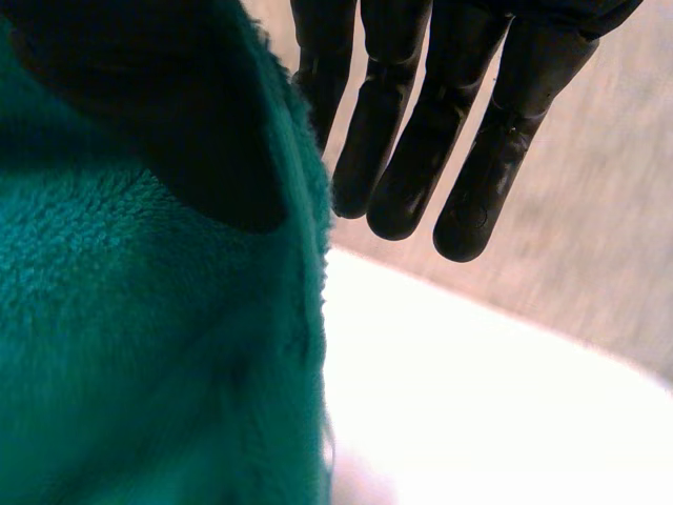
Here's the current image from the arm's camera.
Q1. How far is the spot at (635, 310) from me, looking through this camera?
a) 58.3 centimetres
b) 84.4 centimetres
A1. a

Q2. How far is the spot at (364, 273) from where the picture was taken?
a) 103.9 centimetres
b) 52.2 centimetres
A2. b

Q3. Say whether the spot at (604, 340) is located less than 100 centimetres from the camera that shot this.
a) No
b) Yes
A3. b

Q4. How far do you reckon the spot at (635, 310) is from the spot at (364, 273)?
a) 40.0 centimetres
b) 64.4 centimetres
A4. a

